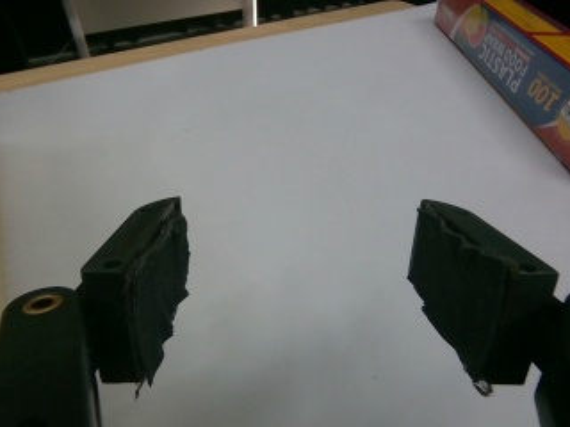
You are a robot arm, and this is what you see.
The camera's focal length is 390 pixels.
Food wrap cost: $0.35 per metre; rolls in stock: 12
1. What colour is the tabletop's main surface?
White or pale grey.
2. Guess how far the box at 551,84 is from the lens. I need it in cm. Answer in a sentence.
Along the camera's viewing axis, the box at 551,84 is 31.1 centimetres out.
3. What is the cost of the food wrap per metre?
$0.35 per metre
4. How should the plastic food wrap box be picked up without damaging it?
Grip it gently, without crushing the cardboard.
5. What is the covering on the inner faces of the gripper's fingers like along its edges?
The dark covering has ragged, torn-looking edges.
